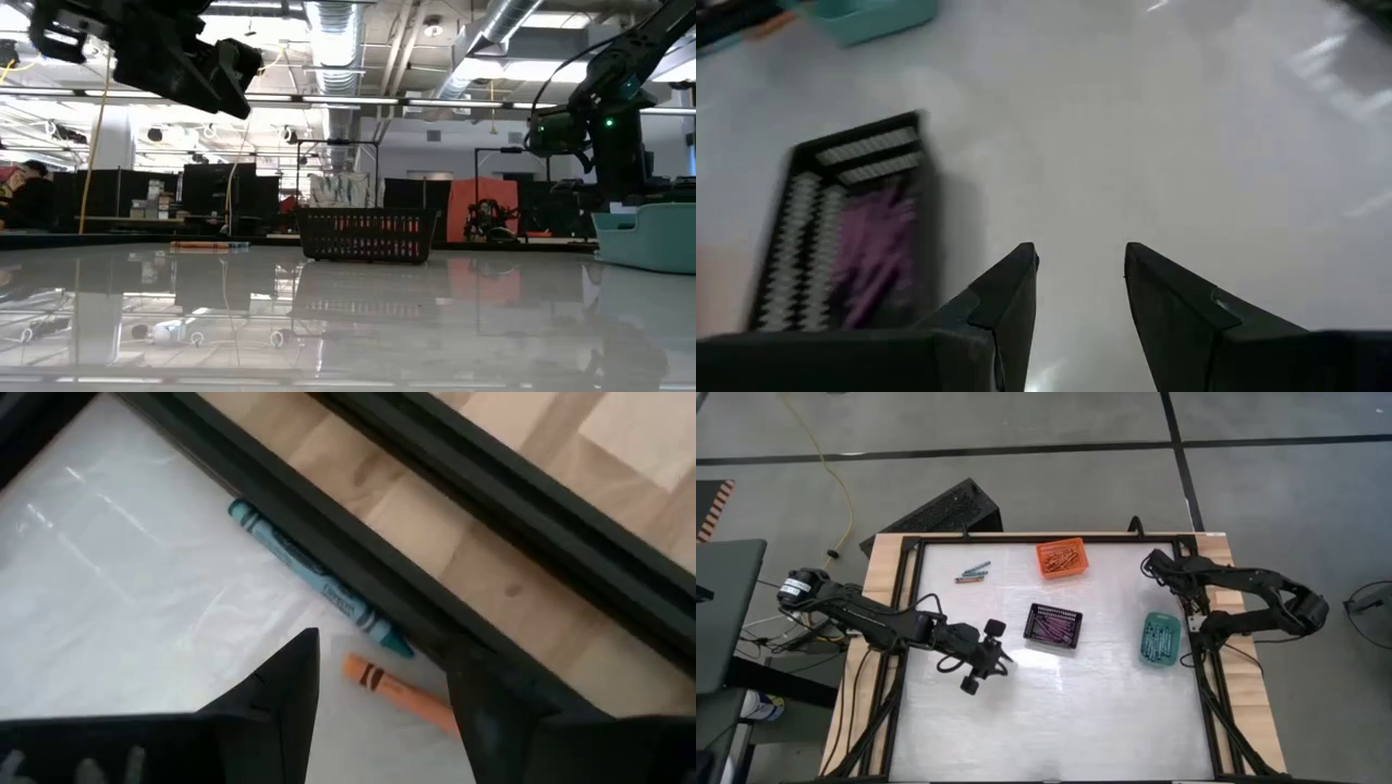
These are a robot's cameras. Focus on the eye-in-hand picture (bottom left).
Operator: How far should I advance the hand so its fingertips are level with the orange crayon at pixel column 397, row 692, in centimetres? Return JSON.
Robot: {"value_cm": 1.3}
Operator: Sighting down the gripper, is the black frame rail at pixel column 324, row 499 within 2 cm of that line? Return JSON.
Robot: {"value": false}
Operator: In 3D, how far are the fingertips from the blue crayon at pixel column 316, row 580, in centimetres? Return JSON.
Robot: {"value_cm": 4.5}
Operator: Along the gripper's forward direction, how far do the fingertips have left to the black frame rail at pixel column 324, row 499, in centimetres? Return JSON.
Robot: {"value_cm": 4.2}
